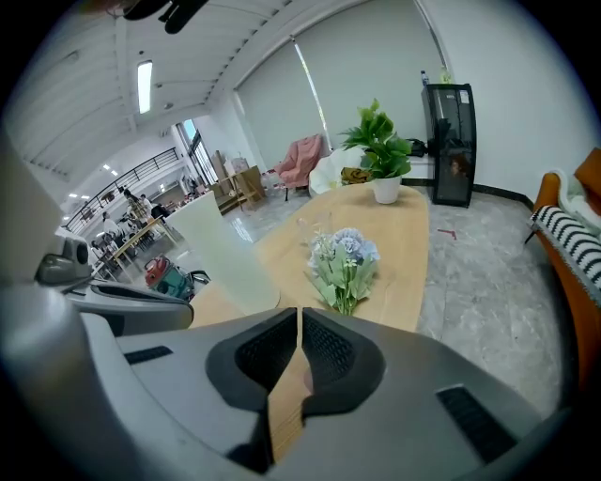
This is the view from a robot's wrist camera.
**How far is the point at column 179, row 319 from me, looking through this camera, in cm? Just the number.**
8.9

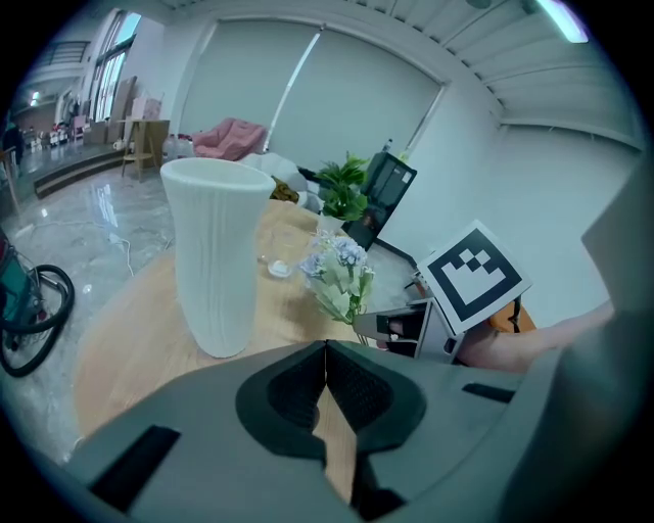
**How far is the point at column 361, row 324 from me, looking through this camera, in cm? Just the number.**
18.4

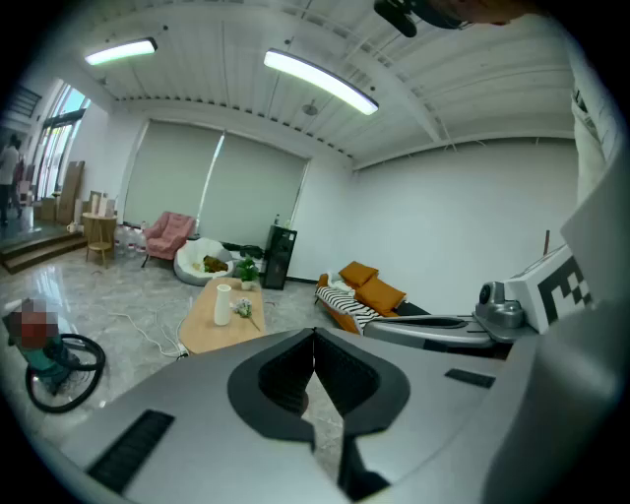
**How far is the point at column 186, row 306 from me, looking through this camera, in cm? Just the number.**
131.8

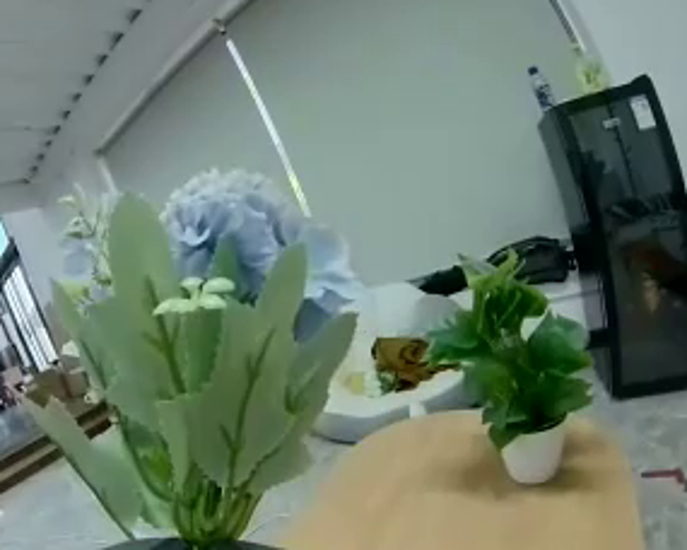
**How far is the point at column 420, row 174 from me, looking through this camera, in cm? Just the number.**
218.8

